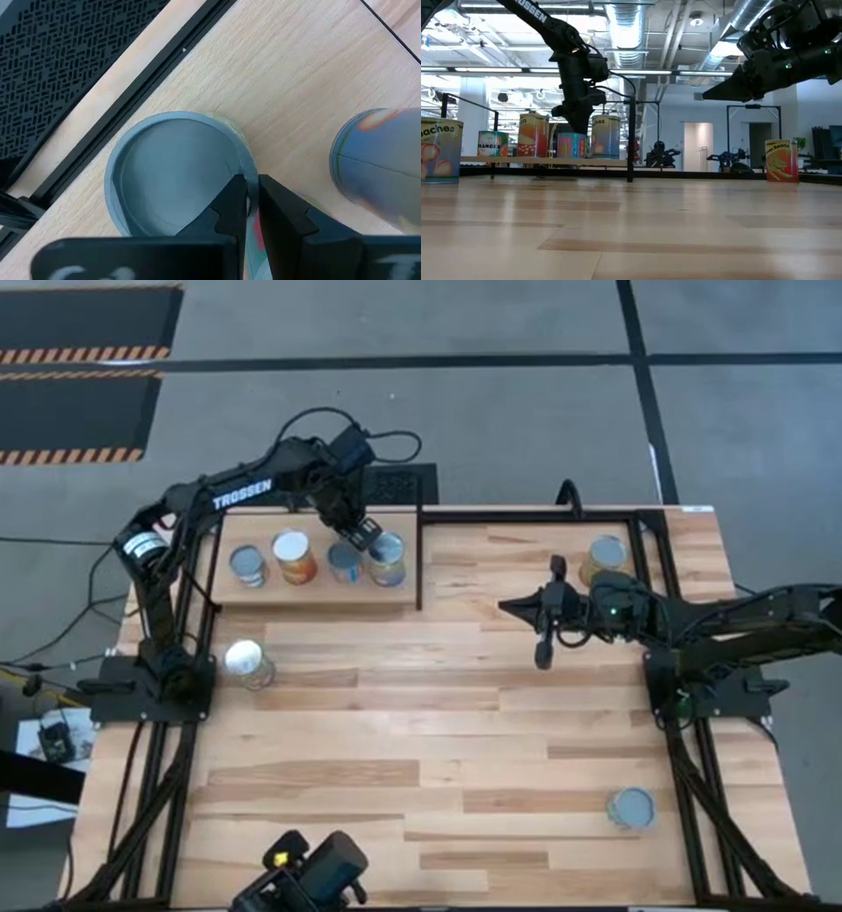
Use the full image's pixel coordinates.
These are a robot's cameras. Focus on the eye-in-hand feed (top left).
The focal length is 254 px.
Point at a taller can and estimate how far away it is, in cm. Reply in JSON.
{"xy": [405, 166], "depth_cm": 10.4}
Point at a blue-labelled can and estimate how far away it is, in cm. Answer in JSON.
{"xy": [175, 171], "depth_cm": 11.9}
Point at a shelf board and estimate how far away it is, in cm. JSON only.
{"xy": [302, 93], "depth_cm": 15.9}
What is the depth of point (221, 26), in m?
0.153
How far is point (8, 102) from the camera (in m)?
0.451
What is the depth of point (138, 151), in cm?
11.8
